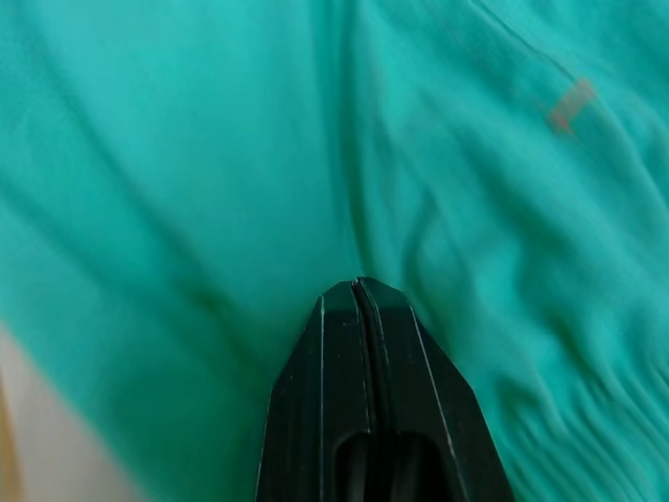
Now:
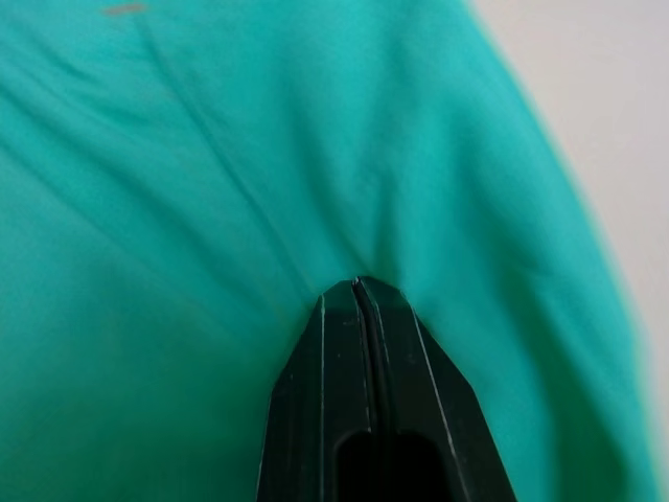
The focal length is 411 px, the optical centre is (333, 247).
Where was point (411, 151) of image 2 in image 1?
out of view
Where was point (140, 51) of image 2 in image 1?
out of view
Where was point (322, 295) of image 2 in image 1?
on the gripper
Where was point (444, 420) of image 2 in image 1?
on the gripper
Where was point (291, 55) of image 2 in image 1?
out of view
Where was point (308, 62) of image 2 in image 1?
out of view
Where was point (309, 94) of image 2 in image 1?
out of view
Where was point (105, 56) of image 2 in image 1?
out of view
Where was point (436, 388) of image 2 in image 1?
on the gripper
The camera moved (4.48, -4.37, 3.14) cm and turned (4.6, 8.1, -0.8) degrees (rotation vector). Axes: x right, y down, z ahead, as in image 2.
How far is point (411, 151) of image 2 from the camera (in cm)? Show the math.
Match in image 1: out of view, so can't triangulate
Estimated depth ≈ 8.7 cm
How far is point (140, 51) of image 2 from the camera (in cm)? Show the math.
Match in image 1: out of view, so can't triangulate
Estimated depth ≈ 9.5 cm
